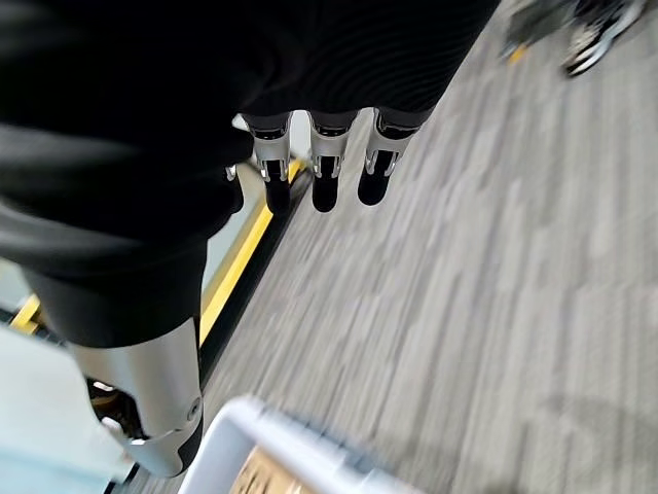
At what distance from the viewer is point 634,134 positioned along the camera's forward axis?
0.675 meters

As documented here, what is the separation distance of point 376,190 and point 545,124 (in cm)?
97.0

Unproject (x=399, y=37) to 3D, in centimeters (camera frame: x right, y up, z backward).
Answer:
(1.8, 4.6, -6.7)

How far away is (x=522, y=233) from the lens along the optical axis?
0.762 m

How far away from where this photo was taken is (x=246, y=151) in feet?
0.209

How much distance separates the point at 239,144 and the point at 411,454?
2.611 feet

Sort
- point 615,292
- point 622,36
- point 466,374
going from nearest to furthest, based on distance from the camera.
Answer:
1. point 615,292
2. point 466,374
3. point 622,36

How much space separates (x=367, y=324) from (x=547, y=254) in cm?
49.7

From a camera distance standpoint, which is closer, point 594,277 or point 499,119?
point 594,277

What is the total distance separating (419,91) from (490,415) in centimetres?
69.7

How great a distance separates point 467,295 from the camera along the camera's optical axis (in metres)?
0.787

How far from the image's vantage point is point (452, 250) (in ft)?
2.932

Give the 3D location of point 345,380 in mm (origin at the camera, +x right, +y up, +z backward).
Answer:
(95, -343, -949)

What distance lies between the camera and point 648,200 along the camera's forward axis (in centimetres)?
59.3

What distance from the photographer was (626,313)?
53.8 centimetres

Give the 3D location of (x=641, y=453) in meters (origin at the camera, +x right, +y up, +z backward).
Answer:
(0.458, -0.267, -0.442)

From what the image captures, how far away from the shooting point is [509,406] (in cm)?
60.0

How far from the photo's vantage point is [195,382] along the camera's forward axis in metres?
0.083

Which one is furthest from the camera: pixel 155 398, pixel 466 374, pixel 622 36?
pixel 622 36

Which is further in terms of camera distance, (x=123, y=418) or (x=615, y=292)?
(x=615, y=292)

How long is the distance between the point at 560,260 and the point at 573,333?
15.9cm

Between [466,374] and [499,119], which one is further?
[499,119]

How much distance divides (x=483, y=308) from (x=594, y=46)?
2.483ft
